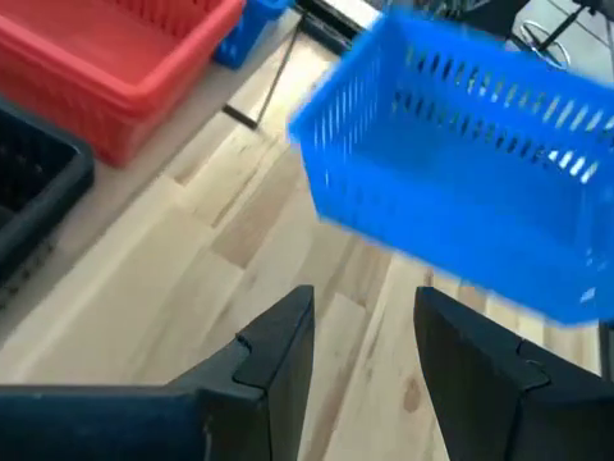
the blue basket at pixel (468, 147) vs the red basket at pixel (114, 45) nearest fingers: The blue basket
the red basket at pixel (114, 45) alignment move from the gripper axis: 142 mm left / 78 mm up
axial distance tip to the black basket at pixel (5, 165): 62 mm
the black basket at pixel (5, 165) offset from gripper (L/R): 138 mm left
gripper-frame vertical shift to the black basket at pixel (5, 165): 26 mm up
